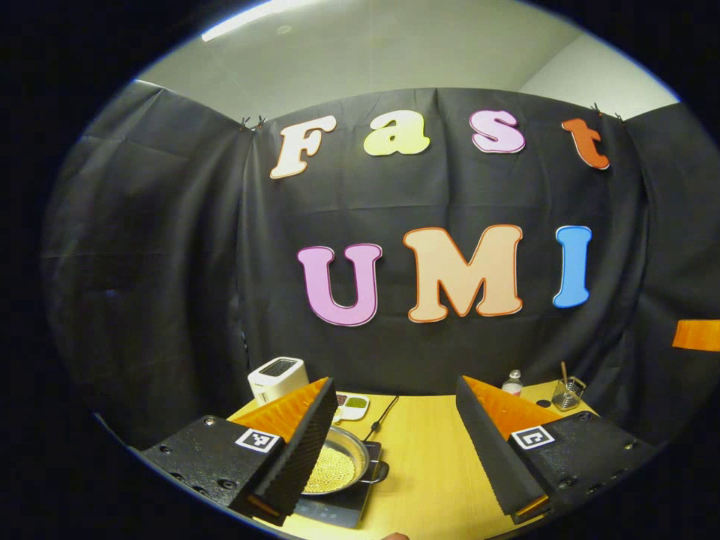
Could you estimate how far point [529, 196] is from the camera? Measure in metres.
I'd say 0.565 m.
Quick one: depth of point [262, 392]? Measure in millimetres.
Maybe 591 mm.
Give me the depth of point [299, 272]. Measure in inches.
Somewhere near 32.6 in.
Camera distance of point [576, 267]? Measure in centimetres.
The camera is 51.9 cm from point [576, 267].
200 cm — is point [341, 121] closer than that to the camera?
Yes.
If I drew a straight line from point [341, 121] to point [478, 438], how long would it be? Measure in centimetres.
About 103.5 cm.
